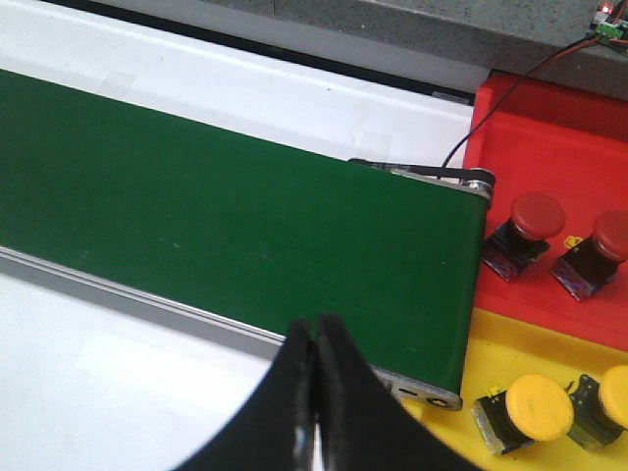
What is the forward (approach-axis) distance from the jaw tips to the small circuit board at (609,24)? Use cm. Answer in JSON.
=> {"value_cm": 34.4}
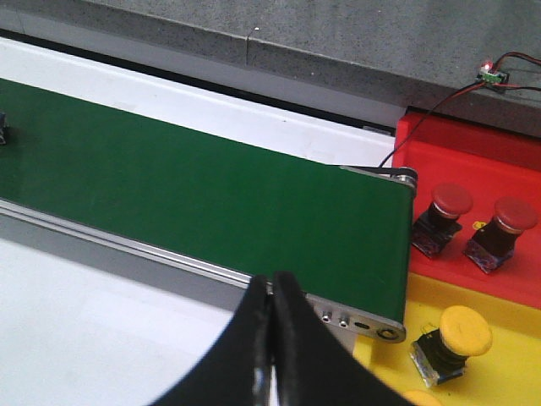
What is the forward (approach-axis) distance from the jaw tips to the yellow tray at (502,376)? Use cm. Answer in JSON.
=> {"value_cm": 18.3}
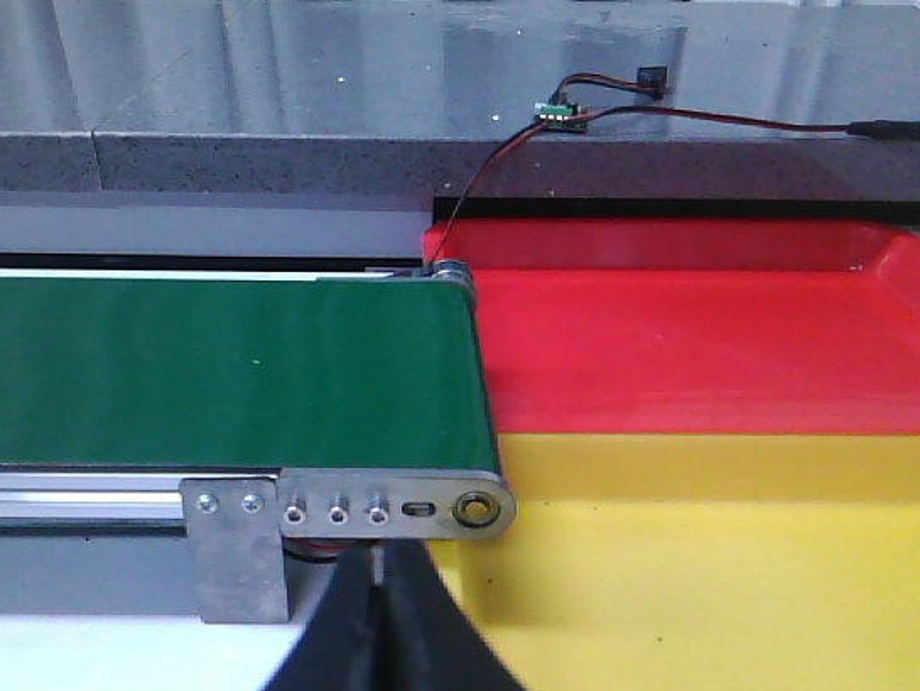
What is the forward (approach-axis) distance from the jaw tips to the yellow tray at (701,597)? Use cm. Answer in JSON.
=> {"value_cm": 17.8}
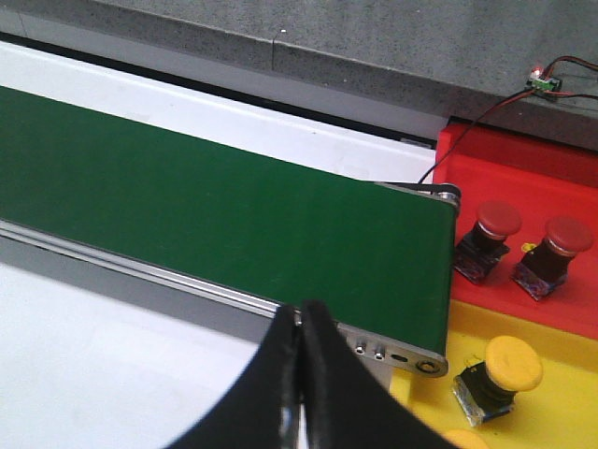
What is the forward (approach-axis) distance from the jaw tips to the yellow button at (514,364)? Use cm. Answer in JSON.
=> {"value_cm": 15.5}
